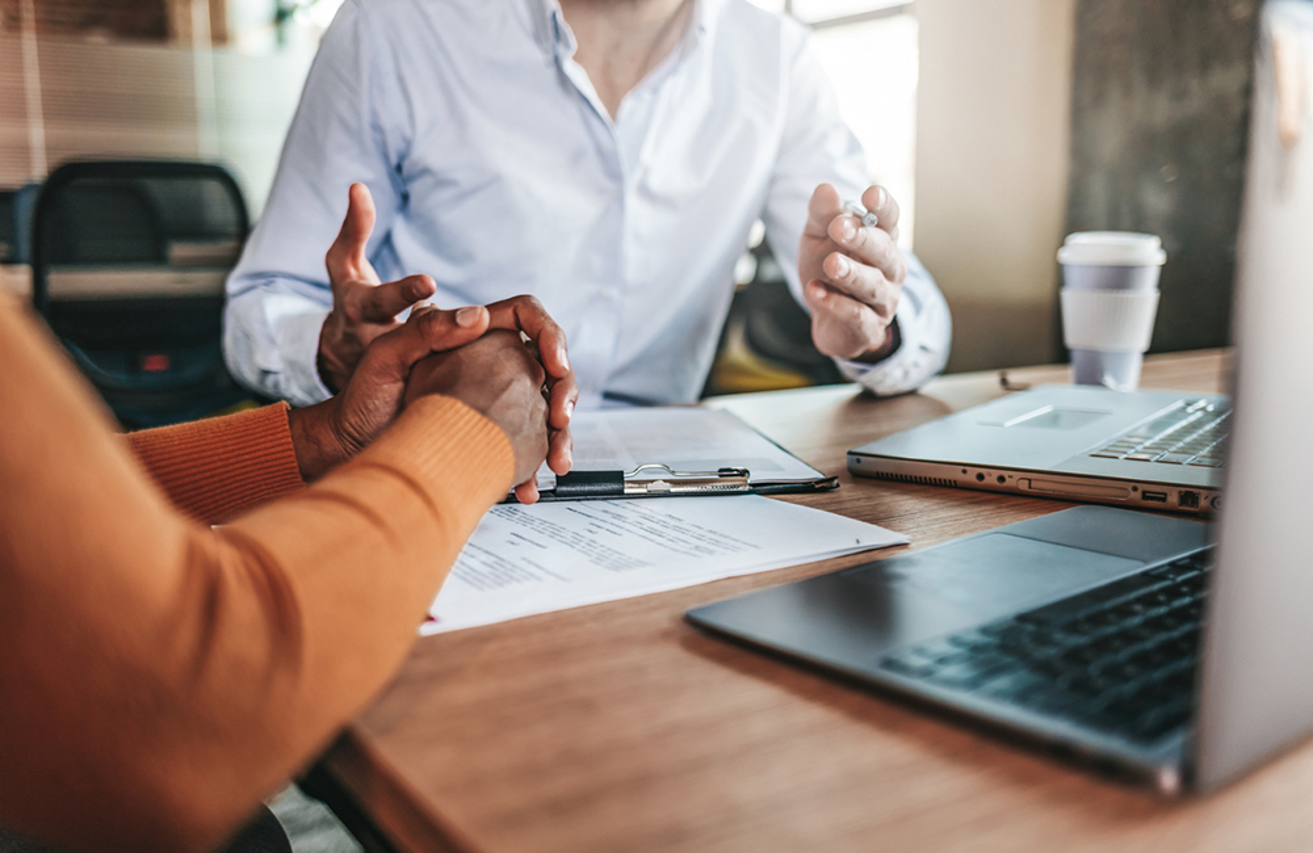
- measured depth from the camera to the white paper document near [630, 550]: 0.632 m
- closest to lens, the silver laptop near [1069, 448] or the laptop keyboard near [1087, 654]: the laptop keyboard
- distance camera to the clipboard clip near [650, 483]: 0.734 m
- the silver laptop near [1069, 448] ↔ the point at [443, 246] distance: 0.612 m
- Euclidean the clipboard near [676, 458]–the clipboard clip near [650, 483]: 0.061 m
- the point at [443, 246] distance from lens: 1.170 m
